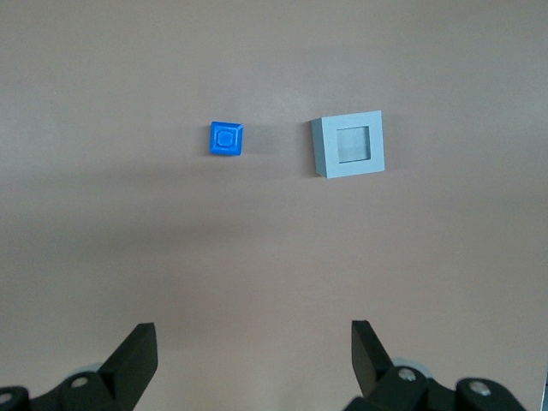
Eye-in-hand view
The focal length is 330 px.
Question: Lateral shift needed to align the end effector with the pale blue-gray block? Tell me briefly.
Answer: Roughly 0.115m right.

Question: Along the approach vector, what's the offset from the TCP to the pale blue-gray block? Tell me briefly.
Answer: Roughly 0.359m ahead of the tips.

